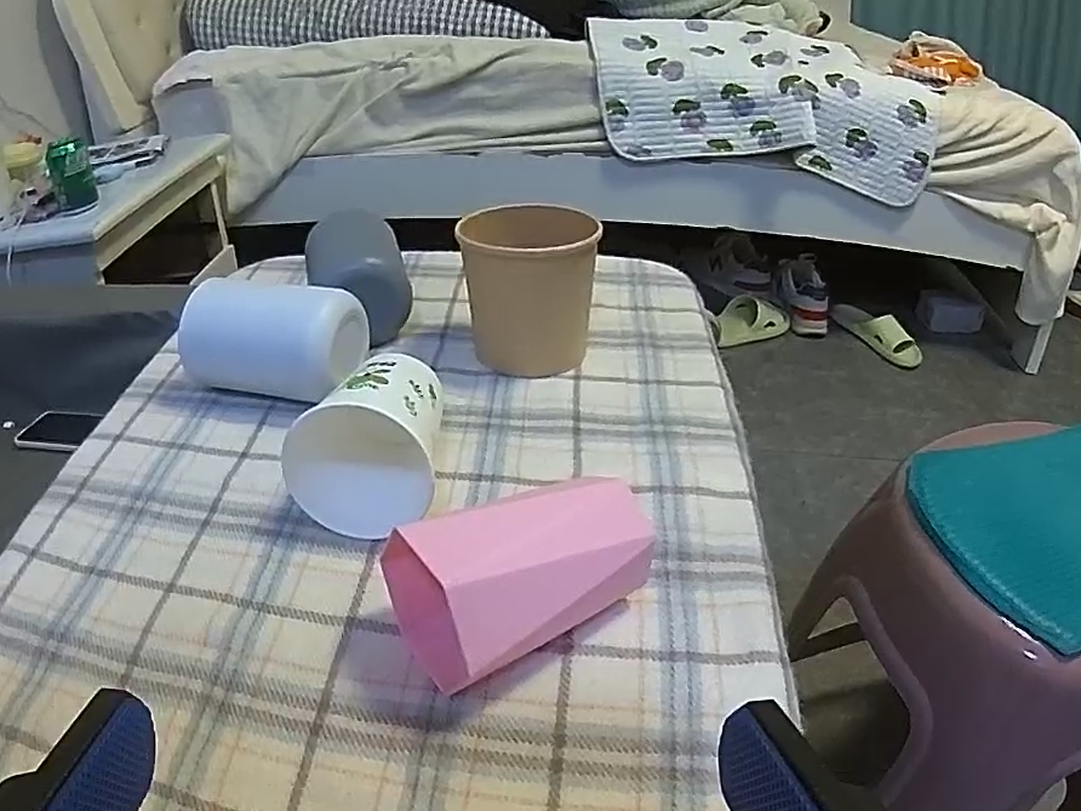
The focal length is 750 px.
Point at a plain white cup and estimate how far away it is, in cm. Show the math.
Location: (289, 342)
Opposite edges: (268, 396), (278, 285)
Apparent size = sqrt((278 - 268)^2 + (396 - 285)^2) = 111 px
Real size ≈ 6.6 cm
Depth = focal length * real size / apparent size = 750 * 6.6 / 111 = 44.6 cm
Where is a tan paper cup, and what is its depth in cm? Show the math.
Location: (524, 255)
Opposite edges: (468, 290), (592, 290)
Apparent size = 592 - 468 = 124 px
Real size ≈ 7.3 cm
Depth = focal length * real size / apparent size = 750 * 7.3 / 124 = 44.2 cm
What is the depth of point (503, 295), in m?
0.426
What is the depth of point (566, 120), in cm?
123.9
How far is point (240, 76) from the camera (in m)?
1.272
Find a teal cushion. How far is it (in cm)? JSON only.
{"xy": [1062, 527], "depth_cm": 37.5}
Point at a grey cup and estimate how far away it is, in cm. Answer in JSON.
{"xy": [349, 249], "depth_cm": 48.0}
